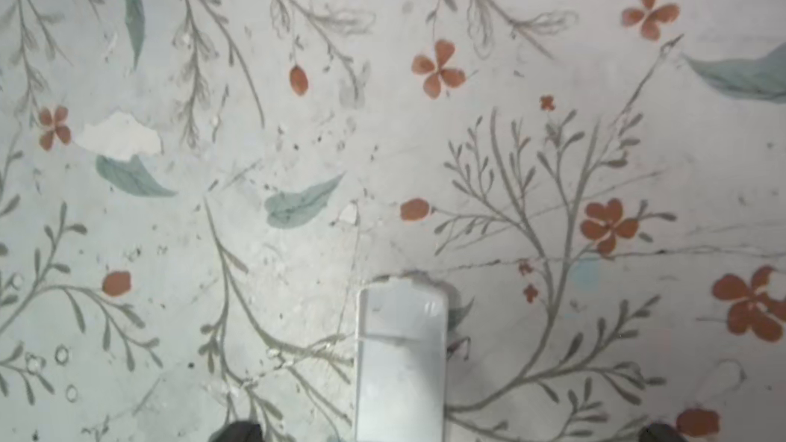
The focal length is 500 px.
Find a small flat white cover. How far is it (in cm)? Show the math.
Pixel: (401, 398)
Edges: (354, 406), (444, 410)
Size in the image = √((444 - 354)² + (410 - 406)²) = 90 px
Actual size ≈ 2.4 cm
Distance = focal length × actual size / size in the image = 500 × 2.4 / 90 = 13.3 cm
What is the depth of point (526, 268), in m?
0.127
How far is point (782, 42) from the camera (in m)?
0.116
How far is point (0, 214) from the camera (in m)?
0.169
